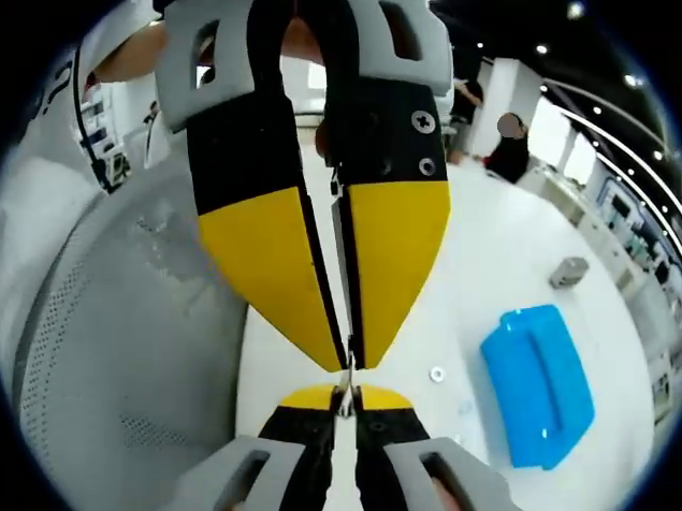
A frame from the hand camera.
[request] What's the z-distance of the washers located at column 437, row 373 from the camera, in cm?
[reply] 18.3 centimeters
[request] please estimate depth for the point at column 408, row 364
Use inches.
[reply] 7.4 inches
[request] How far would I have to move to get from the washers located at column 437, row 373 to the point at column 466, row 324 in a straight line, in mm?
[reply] 76 millimeters
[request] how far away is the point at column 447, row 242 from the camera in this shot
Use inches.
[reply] 13.3 inches
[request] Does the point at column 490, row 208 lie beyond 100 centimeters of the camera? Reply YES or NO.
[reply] NO
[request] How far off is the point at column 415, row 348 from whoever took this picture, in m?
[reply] 0.202 meters
